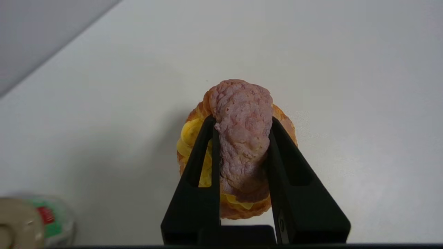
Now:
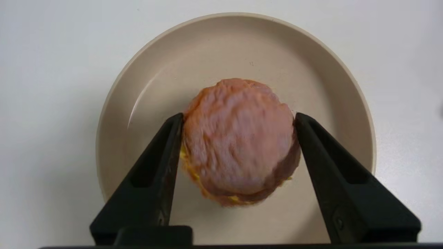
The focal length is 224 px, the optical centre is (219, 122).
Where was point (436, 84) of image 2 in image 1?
out of view
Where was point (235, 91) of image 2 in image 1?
moved
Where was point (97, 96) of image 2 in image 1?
out of view
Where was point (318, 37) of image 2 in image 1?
out of view
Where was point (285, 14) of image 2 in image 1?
out of view
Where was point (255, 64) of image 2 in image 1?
out of view
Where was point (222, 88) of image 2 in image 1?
moved
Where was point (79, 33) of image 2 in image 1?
out of view
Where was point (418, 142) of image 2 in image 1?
out of view
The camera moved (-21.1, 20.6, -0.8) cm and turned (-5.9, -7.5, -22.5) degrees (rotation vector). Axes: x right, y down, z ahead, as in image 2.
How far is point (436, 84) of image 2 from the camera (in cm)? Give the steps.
Match in image 1: out of view, so can't triangulate
Depth by eye ≈ 19.4 cm
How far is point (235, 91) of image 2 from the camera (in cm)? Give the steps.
Match in image 1: it moved, so can't triangulate
Depth by eye ≈ 11.4 cm
